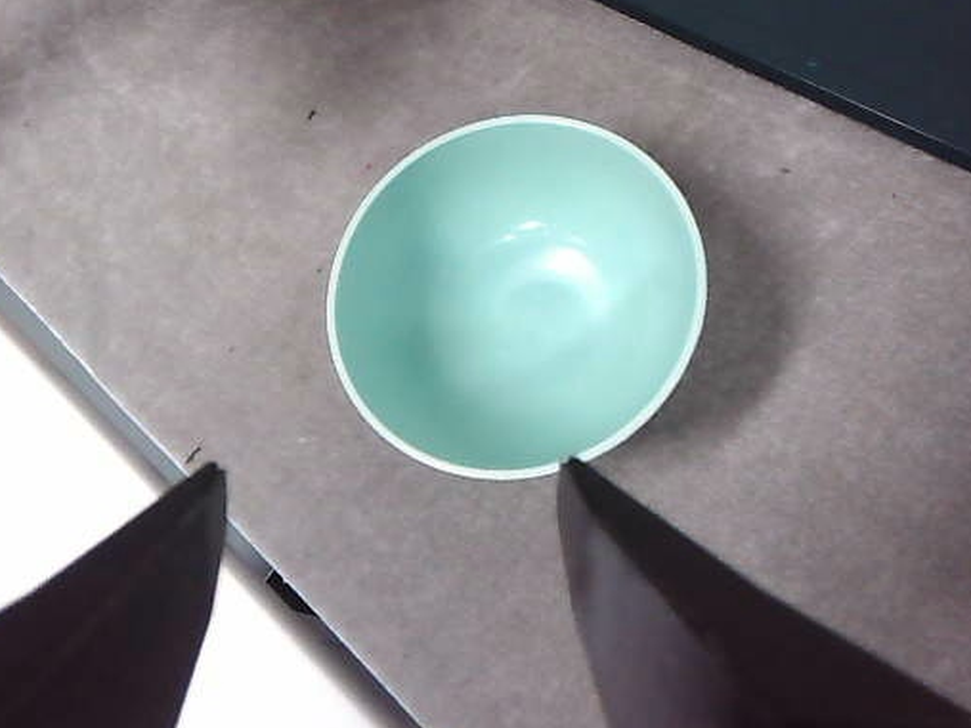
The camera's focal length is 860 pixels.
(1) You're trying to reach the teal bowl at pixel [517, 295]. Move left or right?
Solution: right
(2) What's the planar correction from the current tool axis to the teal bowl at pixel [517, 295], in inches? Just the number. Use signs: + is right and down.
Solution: [1.8, 1.8]
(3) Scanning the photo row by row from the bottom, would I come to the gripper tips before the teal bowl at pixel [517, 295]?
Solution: yes
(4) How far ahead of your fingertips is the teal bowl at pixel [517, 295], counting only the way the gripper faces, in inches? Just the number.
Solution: 7.3
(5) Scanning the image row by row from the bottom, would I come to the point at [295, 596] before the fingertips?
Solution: yes
